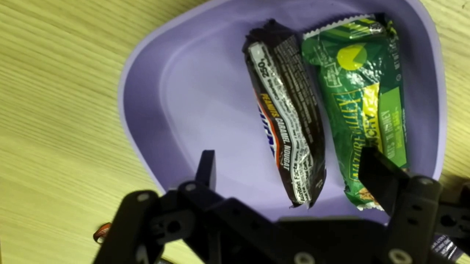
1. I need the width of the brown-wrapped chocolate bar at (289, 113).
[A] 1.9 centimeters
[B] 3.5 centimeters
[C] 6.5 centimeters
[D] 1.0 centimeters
B
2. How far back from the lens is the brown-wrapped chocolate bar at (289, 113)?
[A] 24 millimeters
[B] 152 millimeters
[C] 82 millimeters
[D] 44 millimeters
B
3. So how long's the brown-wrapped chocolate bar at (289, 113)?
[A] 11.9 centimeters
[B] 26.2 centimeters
A
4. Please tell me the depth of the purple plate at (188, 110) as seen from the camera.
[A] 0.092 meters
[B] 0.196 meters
B
